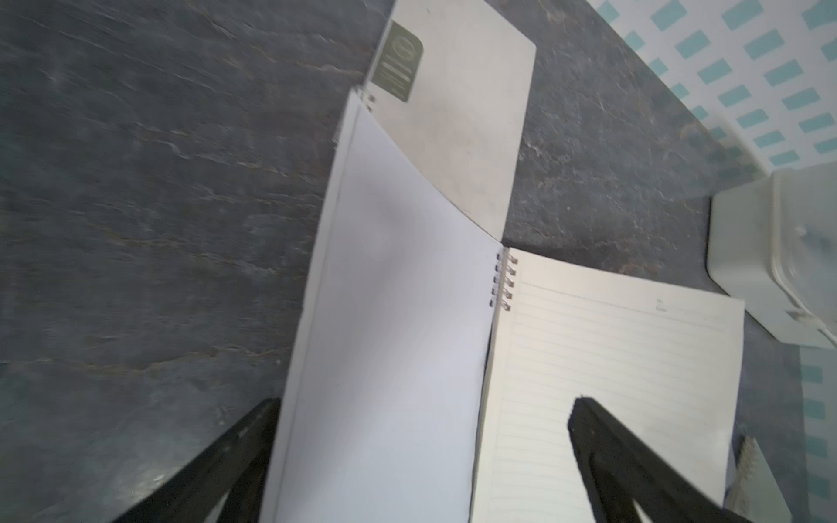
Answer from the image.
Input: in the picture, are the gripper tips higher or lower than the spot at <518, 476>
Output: The gripper tips are higher in the picture.
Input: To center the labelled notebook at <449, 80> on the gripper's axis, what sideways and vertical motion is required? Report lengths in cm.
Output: Go 2.4 cm to the right and 9.9 cm up.
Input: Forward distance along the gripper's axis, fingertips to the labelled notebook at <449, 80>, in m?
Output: Around 0.238 m forward.
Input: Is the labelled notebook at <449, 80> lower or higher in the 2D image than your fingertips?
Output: In the 2D image, the labelled notebook at <449, 80> appears higher than the fingertips.
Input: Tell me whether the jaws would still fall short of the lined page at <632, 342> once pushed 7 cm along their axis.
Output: Yep.
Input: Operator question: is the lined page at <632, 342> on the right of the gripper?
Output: Yep.
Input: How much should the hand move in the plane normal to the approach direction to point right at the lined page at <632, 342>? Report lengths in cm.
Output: To line the gripper up with the lined page at <632, 342> in its own frame, it should move 17.5 cm to the right and 8.4 cm down.
